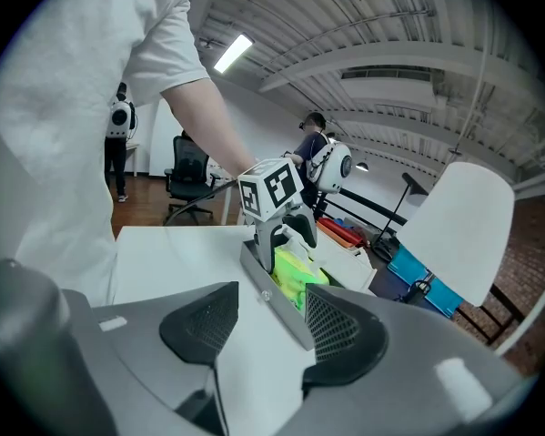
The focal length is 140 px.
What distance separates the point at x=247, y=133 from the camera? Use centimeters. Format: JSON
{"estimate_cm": 320.5}
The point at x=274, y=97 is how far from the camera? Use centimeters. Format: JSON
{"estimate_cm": 291.4}
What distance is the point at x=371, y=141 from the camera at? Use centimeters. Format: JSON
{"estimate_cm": 352.8}
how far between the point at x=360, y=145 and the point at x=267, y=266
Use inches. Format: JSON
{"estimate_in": 206.9}
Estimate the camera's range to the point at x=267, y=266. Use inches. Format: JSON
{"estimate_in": 9.5}
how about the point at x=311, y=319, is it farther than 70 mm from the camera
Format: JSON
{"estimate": true}
